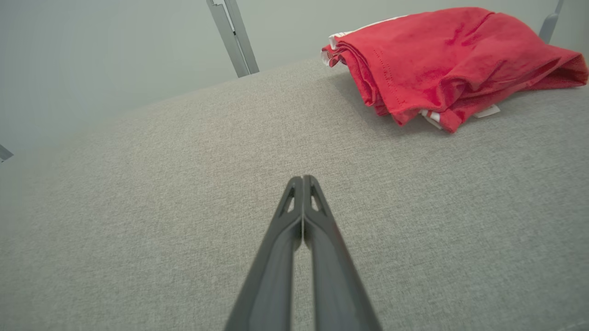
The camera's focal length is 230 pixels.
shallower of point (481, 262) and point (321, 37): Point (481, 262).
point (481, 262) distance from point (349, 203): 0.089 metres.
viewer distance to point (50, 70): 0.606 metres.
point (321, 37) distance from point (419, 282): 0.677 metres.
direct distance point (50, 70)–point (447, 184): 0.965 metres.
